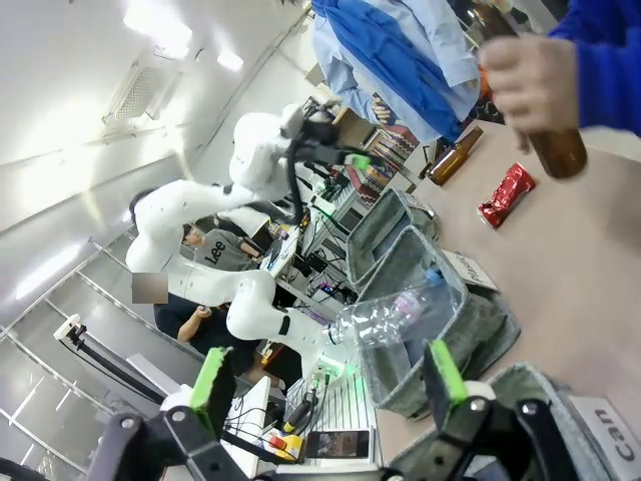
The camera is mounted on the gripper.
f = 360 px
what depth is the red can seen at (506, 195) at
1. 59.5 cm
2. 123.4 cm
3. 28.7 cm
1
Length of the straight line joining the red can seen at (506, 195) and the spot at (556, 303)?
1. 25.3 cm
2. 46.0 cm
1
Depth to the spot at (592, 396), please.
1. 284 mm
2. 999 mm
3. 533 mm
1
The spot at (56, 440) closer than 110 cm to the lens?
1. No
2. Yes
1
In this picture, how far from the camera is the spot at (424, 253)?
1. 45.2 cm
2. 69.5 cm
2
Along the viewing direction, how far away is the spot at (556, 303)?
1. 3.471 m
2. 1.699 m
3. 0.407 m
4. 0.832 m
3
